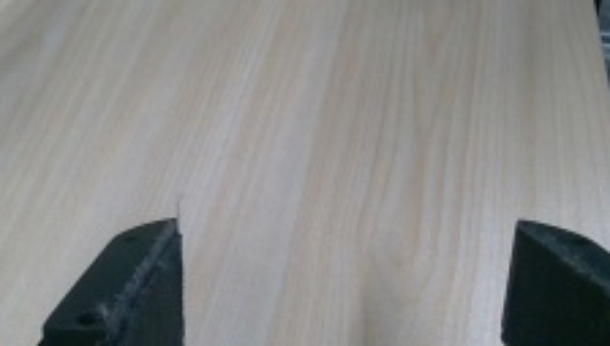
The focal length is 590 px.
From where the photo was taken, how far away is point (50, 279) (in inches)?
7.09

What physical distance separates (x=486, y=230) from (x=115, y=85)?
0.501ft

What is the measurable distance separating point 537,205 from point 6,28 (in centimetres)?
23.4

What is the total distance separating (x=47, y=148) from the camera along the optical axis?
21.7 cm

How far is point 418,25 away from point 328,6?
4.1cm

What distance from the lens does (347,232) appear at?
19.0 centimetres

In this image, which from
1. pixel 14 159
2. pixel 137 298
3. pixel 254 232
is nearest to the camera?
pixel 137 298

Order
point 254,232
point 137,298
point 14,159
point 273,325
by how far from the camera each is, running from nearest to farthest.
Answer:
point 137,298 → point 273,325 → point 254,232 → point 14,159

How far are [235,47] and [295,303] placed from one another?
0.410 ft

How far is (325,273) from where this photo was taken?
0.180 meters

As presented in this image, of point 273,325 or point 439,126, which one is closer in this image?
point 273,325

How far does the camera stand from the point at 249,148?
215 mm

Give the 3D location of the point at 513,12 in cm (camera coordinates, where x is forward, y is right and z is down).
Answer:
(26.5, 9.0, -6.9)

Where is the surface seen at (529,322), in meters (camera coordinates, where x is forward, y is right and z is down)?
(0.096, 0.037, 0.025)

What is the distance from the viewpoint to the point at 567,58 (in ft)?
0.801

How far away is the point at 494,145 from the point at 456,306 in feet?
0.225

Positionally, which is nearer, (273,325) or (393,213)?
(273,325)

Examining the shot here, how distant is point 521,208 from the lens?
19.5 centimetres

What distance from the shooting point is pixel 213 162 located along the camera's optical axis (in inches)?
8.33

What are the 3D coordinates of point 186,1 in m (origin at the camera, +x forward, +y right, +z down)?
(0.278, -0.054, -0.078)

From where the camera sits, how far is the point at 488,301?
0.172m

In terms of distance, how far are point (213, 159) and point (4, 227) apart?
74 millimetres

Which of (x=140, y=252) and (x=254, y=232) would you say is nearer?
(x=140, y=252)
